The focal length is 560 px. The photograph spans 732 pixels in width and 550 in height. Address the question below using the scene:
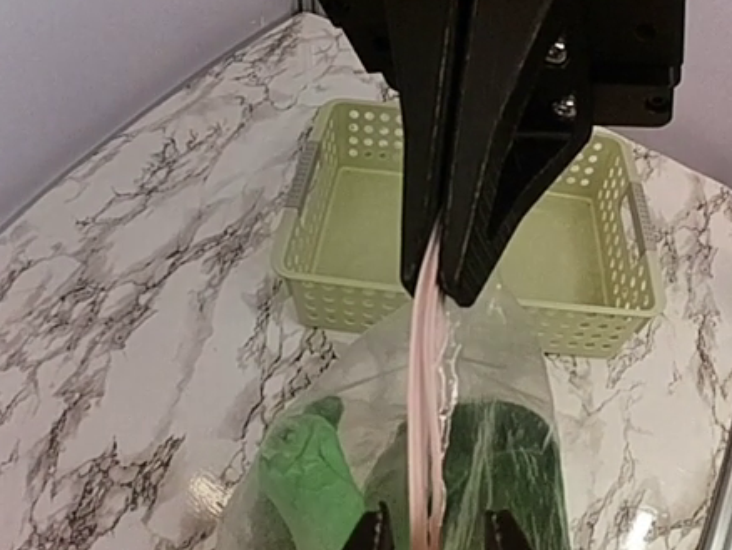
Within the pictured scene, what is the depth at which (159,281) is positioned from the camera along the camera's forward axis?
491mm

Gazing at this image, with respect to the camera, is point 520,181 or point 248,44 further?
point 248,44

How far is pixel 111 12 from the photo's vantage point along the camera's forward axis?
541mm

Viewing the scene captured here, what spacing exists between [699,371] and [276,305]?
377 mm

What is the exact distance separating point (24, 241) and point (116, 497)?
29.2 centimetres

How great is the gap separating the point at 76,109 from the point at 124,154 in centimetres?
8.0

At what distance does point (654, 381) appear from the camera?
43.1 cm

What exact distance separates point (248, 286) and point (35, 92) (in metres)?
0.318

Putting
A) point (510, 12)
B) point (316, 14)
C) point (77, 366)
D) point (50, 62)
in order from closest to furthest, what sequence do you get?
point (510, 12) → point (77, 366) → point (50, 62) → point (316, 14)

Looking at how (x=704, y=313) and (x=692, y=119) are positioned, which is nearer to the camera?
(x=704, y=313)

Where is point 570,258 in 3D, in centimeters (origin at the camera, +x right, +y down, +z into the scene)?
(19.2, -1.5, 50.7)

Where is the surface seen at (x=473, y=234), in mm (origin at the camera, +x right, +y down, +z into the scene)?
(23, -8, 118)

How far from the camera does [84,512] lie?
0.366 meters

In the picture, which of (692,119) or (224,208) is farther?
(692,119)

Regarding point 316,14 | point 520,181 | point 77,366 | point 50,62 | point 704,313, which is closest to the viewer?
point 520,181

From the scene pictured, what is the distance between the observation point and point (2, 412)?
40.9cm

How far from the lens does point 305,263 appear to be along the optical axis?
468 millimetres

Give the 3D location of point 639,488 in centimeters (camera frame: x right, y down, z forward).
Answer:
(20.5, 16.8, 37.8)

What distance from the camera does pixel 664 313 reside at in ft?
1.551

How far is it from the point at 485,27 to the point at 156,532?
0.388m

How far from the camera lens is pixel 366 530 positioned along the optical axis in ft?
0.282

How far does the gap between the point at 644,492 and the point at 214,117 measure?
0.579 meters

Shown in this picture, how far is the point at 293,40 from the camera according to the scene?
73.0 cm
